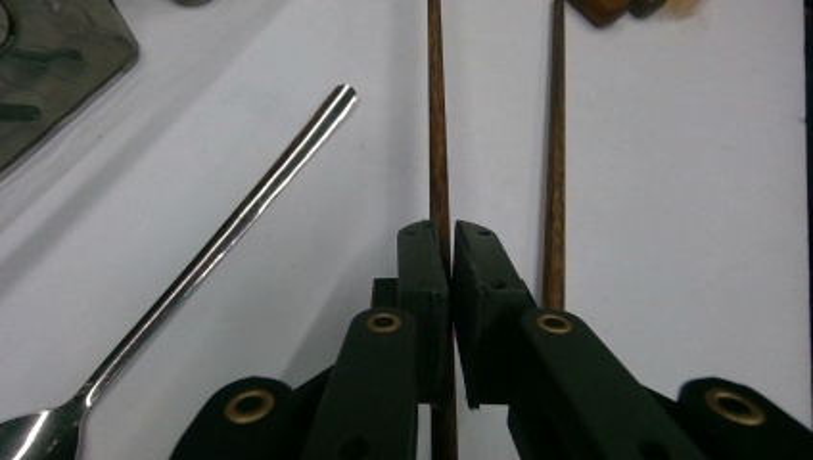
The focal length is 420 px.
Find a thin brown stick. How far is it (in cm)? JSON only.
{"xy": [555, 219], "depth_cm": 15.0}
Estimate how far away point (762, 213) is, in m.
0.159
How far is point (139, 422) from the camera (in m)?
0.109
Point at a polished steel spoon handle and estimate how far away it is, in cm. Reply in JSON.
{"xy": [336, 106], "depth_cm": 16.4}
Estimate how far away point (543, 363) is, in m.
0.062
